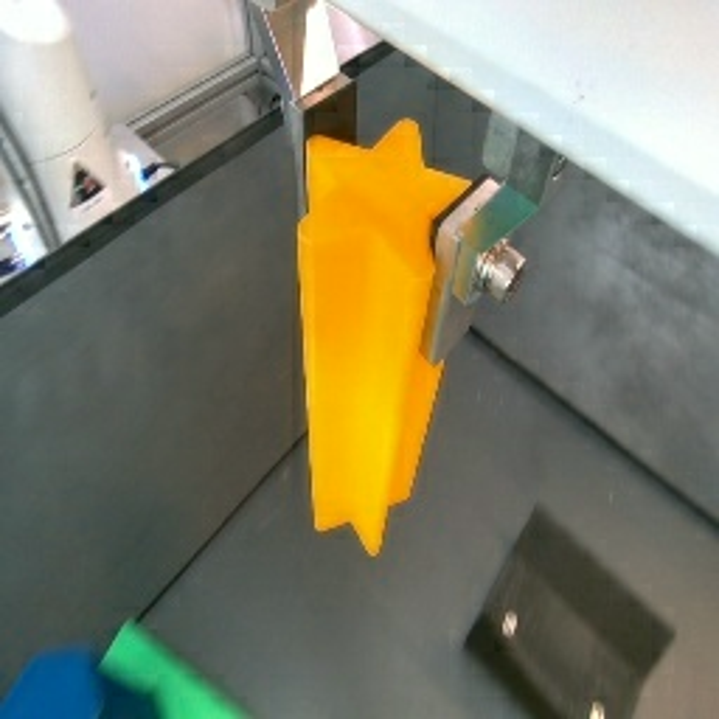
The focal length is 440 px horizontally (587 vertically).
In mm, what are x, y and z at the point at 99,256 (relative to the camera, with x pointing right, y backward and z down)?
(-203, -352, -64)

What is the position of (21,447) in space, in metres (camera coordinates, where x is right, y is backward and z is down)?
(-0.245, -0.324, 0.048)

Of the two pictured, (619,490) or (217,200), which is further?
(619,490)

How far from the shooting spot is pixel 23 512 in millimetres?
324

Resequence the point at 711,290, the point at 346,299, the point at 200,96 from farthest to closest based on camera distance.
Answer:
1. the point at 200,96
2. the point at 711,290
3. the point at 346,299

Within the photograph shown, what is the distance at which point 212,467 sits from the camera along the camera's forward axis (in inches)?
15.83

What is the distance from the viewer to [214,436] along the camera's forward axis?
15.87 inches

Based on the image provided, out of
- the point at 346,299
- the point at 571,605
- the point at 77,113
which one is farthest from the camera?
the point at 77,113

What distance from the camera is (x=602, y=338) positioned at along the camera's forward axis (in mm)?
455

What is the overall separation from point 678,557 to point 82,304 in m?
0.544

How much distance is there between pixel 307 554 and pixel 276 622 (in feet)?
0.165

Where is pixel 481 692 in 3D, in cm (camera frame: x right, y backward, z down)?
(10.5, -35.0, 19.9)

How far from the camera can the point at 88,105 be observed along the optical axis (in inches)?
17.97

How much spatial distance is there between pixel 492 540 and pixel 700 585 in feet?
0.600

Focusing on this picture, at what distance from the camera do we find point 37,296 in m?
0.330

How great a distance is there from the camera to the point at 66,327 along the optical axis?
339mm

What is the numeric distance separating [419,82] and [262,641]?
1.613 ft

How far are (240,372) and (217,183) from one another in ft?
0.434

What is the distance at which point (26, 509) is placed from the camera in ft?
1.068

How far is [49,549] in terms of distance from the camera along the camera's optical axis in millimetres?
333

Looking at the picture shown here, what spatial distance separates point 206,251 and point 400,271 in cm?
31.8

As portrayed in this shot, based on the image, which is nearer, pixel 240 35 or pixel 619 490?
pixel 619 490

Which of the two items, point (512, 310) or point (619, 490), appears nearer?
point (619, 490)
